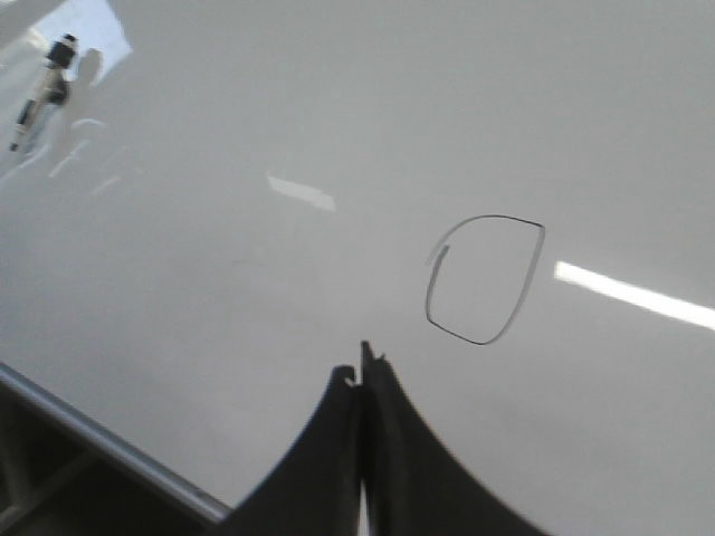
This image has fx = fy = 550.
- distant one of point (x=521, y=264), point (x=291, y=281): point (x=291, y=281)
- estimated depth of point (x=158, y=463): 50 centimetres
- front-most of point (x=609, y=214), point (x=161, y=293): point (x=609, y=214)
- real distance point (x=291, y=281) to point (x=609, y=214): 25 centimetres
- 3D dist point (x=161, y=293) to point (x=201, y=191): 10 centimetres
